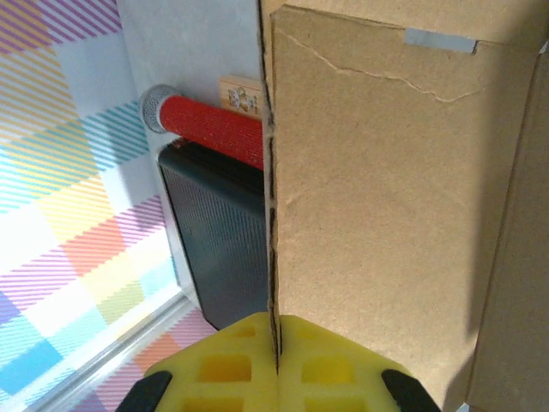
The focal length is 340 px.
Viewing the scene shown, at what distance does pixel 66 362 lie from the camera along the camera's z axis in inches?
25.00

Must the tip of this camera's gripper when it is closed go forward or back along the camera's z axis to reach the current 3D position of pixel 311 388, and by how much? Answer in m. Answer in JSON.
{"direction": "back", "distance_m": 0.033}

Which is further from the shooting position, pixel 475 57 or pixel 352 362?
pixel 475 57

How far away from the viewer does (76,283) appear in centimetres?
55.4

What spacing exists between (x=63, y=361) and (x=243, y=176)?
592mm

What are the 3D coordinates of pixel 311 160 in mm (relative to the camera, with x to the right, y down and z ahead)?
(16, -18, 132)

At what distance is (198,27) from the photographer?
0.301 metres

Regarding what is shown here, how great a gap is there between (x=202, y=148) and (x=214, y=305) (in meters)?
0.223

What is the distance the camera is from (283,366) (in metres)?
0.066

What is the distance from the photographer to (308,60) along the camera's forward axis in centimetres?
12.2

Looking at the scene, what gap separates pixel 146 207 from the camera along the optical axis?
0.579 meters

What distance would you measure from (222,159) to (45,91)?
0.233 metres

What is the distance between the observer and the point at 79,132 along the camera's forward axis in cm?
42.4

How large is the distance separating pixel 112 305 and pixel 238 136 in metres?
0.523

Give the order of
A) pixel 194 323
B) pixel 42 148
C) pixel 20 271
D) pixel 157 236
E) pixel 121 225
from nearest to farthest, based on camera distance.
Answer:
pixel 42 148, pixel 20 271, pixel 121 225, pixel 157 236, pixel 194 323

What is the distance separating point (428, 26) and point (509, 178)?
0.087 m

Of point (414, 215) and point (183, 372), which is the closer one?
point (183, 372)

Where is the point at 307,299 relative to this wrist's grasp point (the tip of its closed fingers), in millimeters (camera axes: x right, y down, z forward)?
(15, 5, 53)

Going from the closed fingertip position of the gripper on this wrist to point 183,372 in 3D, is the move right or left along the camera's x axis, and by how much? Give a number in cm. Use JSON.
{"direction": "left", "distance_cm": 1.8}

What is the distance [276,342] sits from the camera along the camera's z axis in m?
0.073

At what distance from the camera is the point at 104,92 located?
419 millimetres

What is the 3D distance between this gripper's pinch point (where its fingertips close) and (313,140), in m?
0.073

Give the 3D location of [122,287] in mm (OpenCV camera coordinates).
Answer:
(-285, 155, 644)

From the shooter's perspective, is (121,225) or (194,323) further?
(194,323)

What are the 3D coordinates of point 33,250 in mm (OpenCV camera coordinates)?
(-329, 60, 464)

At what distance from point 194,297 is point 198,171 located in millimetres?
519

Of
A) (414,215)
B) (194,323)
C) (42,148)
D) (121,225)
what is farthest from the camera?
(194,323)
